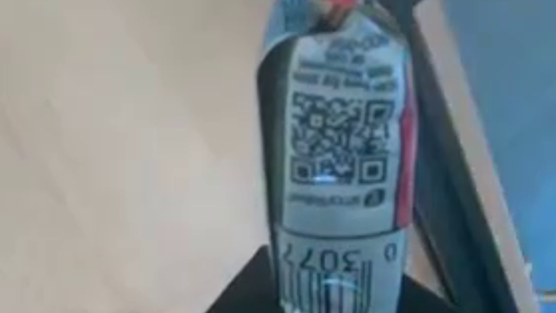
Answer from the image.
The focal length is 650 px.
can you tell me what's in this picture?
a wrapped package with a qr code and a barcode printed on it is seen up close in front of a pale beige surface, with a blue area off to the right.
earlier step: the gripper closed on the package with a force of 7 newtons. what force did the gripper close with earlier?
it closed with a force of 7 newtons.
Pick the farther one: the spot at pixel (144,190) or the spot at pixel (276,60).
The spot at pixel (144,190)
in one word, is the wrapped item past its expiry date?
unknown
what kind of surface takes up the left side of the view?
a plain pale beige surface
